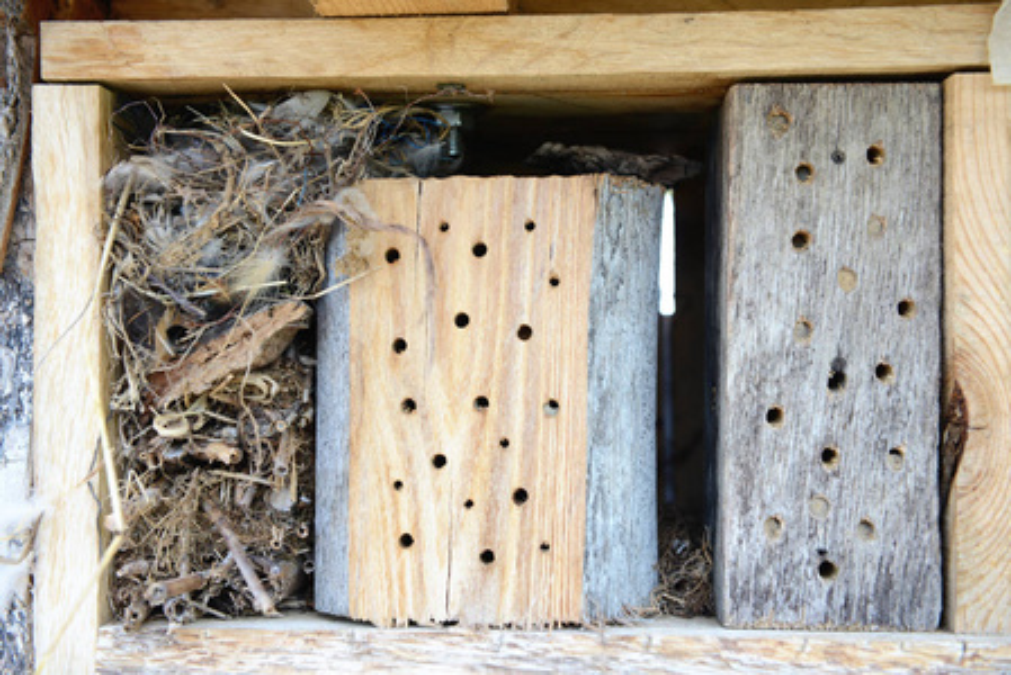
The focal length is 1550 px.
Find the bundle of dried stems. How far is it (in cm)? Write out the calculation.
Position in the image: (230, 340)
Opposite edges: (176, 619), (275, 102)
Size in the image = √((275 − 176)² + (619 − 102)²) = 526 px
Real size ≈ 24.5 cm
Distance from the camera = focal length × real size / size in the image = 1550 × 24.5 / 526 = 72.2 cm
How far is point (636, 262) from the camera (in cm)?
73.0
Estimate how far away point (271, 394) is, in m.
0.72
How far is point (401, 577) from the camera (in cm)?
71.4
